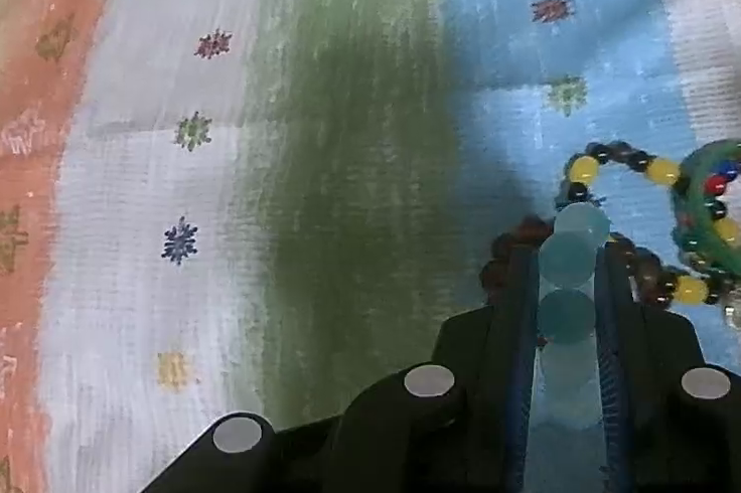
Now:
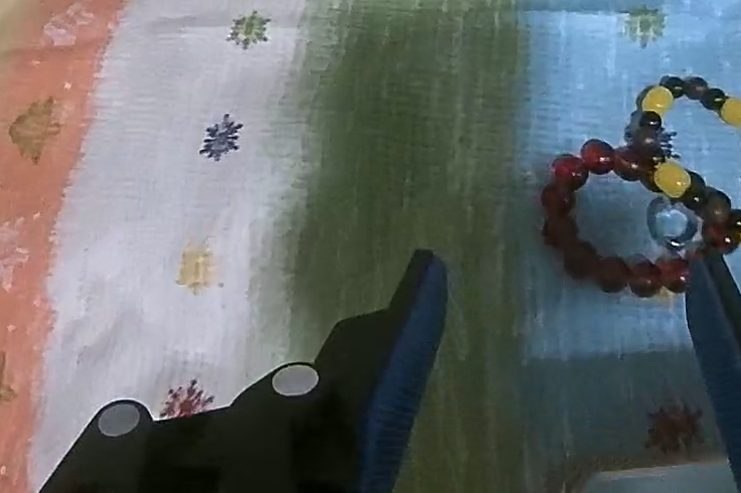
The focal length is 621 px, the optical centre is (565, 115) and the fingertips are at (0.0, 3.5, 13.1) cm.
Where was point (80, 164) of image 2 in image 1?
[51, 273]
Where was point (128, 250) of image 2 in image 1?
[107, 354]
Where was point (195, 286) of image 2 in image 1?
[175, 385]
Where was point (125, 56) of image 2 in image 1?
[79, 163]
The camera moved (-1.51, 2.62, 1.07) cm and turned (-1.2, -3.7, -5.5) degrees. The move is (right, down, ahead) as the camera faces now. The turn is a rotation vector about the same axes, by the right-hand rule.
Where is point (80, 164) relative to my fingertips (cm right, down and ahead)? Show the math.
In image 1: (51, 273)
Lens distortion: too large to triangulate
Depth by eye ≈ 22.8 cm
Right of the camera ≈ -23.1 cm
Down from the camera ≈ 2.3 cm
From the fingertips = (right, down, depth) - fingertips = (-23.1, 2.3, 22.8) - (0.0, 3.5, 13.1) = (-23.1, -1.2, 9.7) cm
Between the fingers? no
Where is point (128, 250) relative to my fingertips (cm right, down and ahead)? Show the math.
In image 1: (107, 354)
Lens distortion: too large to triangulate
Depth by eye ≈ 21.1 cm
Right of the camera ≈ -18.5 cm
Down from the camera ≈ 5.7 cm
From the fingertips = (right, down, depth) - fingertips = (-18.5, 5.7, 21.1) - (0.0, 3.5, 13.1) = (-18.5, 2.2, 8.0) cm
Between the fingers? no
